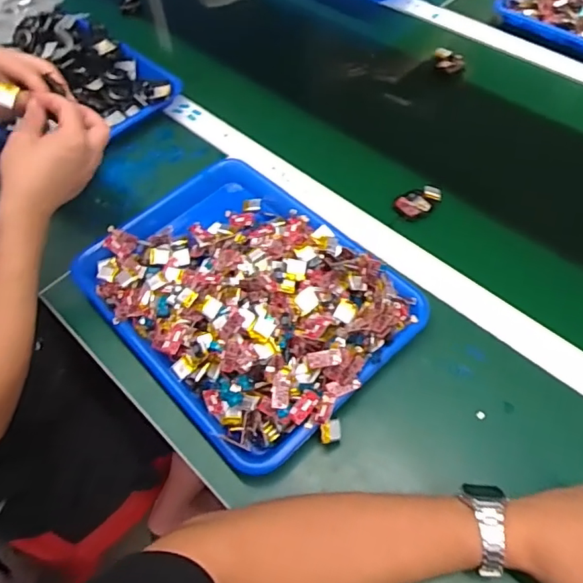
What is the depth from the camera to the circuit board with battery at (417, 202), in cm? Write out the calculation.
Opposite edges: (394, 211), (441, 192)
Actual size parallel to the image plane ≈ 6.0 cm
Size in pixels = sqrt((441 - 394)^2 + (211 - 192)^2) = 51 px
Focal length ≈ 510 px
Distance from the camera = focal length * actual size / size in pixels = 510 * 6.0 / 51 = 60.0 cm
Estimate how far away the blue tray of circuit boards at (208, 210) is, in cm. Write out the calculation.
Opposite edges: (99, 241), (300, 446)
Actual size parallel to the image plane ≈ 30.9 cm
Size in pixels = sqrt((300 - 99)^2 + (446 - 241)^2) = 287 px
Distance from the camera = focal length * actual size / size in pixels = 510 * 30.9 / 287 = 54.9 cm
